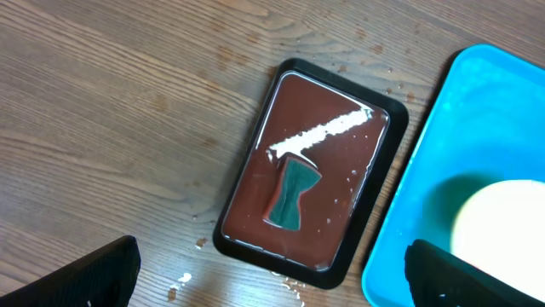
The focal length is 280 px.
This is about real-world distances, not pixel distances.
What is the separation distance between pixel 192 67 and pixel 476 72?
41.1 cm

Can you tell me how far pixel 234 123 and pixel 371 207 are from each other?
223 millimetres

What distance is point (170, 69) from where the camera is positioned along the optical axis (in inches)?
14.82

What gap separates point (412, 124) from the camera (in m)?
0.40

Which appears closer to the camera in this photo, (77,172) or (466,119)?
(77,172)

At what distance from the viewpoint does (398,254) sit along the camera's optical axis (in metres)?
0.41

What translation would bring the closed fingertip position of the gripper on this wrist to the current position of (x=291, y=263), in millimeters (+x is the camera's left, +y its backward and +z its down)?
(-27, -304, 124)

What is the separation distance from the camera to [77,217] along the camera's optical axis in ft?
1.24

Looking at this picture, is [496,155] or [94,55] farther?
[496,155]

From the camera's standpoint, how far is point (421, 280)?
8.7cm

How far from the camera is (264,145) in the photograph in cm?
38.8

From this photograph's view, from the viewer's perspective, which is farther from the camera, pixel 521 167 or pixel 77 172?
pixel 521 167

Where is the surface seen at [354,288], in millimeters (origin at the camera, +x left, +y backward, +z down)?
(-122, -415, 203)

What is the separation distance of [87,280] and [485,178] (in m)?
0.51

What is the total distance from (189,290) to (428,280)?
390mm

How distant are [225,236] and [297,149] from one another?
6.26 inches

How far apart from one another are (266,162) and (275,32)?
0.592 feet

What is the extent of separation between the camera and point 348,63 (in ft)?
1.29

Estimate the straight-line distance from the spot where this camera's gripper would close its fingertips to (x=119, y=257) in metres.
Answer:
0.05

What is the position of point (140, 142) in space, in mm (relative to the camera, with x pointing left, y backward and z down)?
(184, -379, -15)

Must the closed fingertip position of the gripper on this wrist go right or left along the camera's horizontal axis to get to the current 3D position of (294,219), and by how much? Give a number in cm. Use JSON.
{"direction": "right", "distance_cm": 3.0}

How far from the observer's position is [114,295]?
83 millimetres

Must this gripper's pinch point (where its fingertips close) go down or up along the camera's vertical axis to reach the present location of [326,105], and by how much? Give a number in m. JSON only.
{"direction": "up", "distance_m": 0.102}

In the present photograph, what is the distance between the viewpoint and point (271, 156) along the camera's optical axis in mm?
390

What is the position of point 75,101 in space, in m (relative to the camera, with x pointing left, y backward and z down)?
(0.268, -0.370, -0.070)
